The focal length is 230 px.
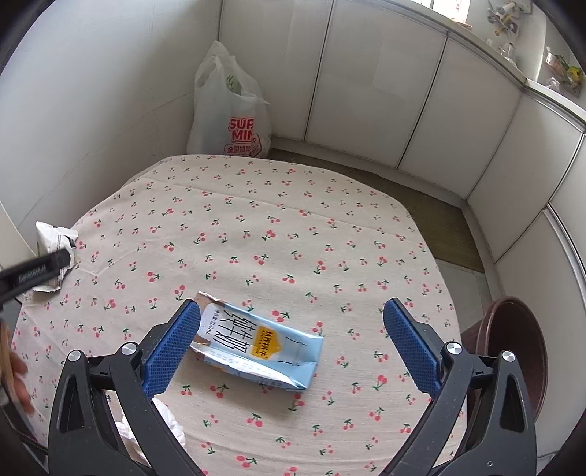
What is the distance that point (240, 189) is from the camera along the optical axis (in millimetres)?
342

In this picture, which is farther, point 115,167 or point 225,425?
point 115,167

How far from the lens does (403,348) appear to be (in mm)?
82

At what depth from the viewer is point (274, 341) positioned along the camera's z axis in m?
0.176

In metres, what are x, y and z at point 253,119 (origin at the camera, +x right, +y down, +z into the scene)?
(-0.131, -0.399, 0.670)

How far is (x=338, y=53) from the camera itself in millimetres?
563

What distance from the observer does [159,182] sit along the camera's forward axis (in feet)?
1.078

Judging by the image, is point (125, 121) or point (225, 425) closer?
point (225, 425)

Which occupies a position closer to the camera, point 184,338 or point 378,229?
point 184,338

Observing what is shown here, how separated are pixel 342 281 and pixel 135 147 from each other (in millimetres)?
610

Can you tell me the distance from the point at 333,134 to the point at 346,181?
1.696ft

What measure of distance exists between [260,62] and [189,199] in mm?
665

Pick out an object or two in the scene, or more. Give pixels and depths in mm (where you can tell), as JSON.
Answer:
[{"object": "dark brown round bin", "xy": [516, 326]}, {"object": "white plastic shopping bag", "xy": [229, 110], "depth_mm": 613}, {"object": "flattened light-blue drink carton", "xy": [262, 353], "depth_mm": 172}, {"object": "cherry-print tablecloth", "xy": [278, 227], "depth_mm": 299}]

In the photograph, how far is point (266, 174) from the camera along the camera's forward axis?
377 mm

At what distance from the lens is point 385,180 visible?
91.2cm

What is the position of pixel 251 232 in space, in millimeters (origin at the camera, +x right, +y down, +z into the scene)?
(-53, -9, 287)

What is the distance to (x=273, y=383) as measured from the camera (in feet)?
0.529

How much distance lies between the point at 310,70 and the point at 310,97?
110 millimetres
